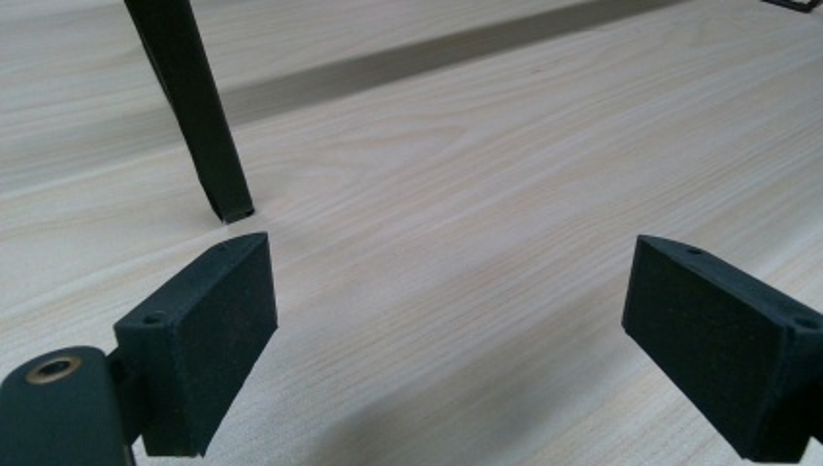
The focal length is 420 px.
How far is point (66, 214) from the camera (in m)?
0.135
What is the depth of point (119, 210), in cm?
13.7
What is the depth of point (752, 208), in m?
0.142
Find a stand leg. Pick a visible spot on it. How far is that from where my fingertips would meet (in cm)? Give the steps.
Where the fingertips would meet: pixel (447, 261), depth ≈ 11.4 cm
Stand leg: pixel (200, 117), depth ≈ 10.9 cm
Forward = object depth - fingertip depth = 10.9 - 11.4 = -0.5 cm
Right of the fingertips ≈ -6.4 cm
Down from the fingertips ≈ -3.8 cm
Total distance = √(forward² + right² + down²) = √((-0.5)² + (-6.4)² + (-3.8)²) = 7.5 cm
